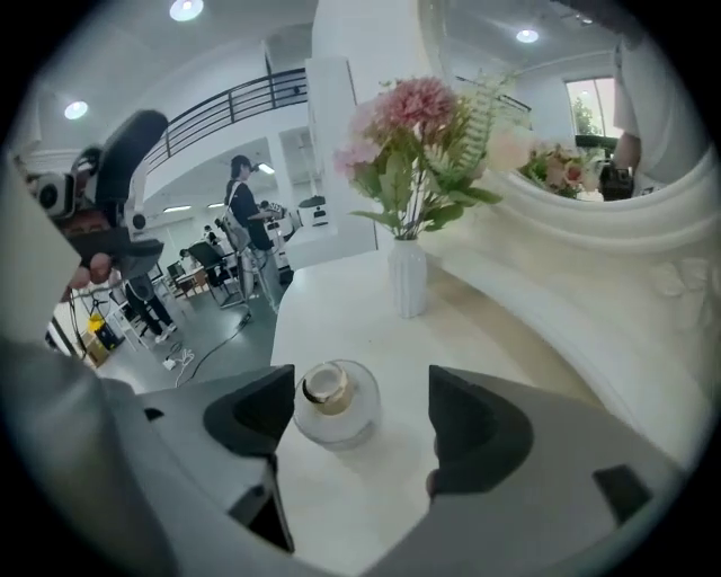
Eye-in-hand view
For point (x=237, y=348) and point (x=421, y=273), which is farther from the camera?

point (x=237, y=348)

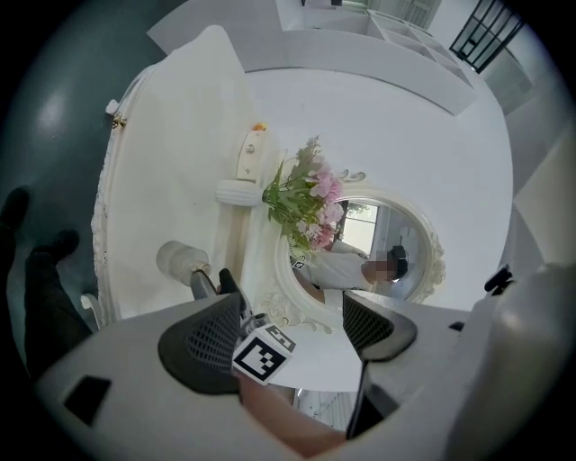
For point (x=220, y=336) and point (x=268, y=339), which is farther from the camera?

point (x=268, y=339)

